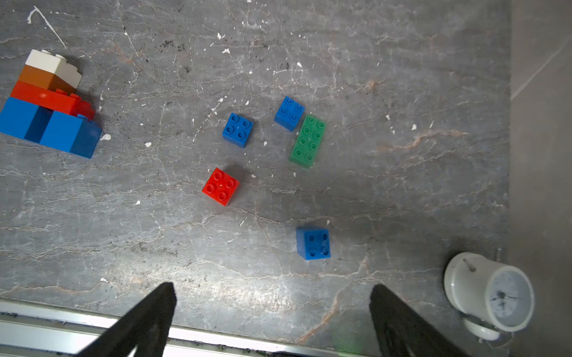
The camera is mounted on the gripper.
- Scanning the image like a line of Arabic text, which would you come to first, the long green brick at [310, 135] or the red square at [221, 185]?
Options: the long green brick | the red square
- the long green brick
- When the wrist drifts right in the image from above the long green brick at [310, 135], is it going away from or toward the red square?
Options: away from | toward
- away from
